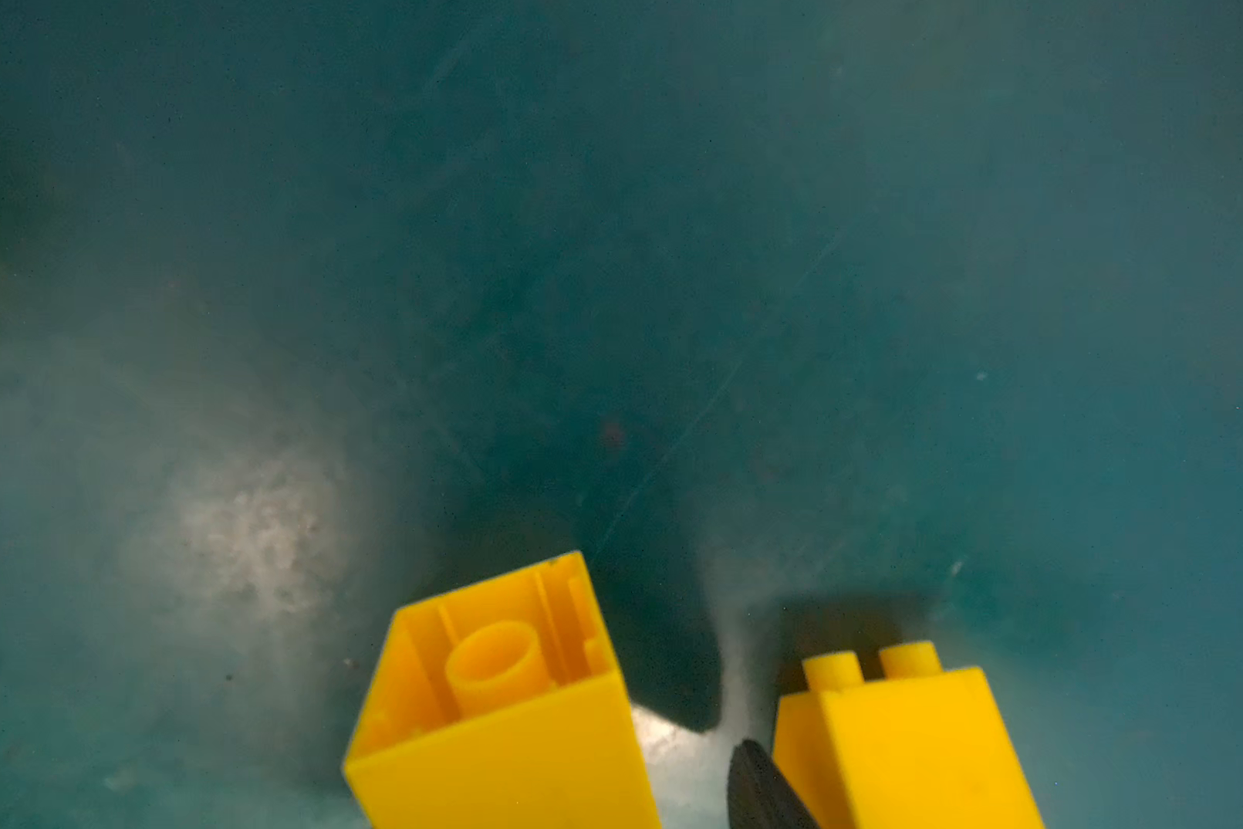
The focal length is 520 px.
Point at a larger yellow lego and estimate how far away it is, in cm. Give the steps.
Position in the image: (473, 790)
Edges: (354, 791), (631, 720)
Size in pixels = sqrt((631 - 354)**2 + (791 - 720)**2) = 286 px
Actual size ~ 3.1 cm
Distance = focal length * actual size / size in pixels = 520 * 3.1 / 286 = 5.6 cm
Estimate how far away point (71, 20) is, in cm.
5.9
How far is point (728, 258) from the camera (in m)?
0.077
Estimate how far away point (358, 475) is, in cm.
7.8
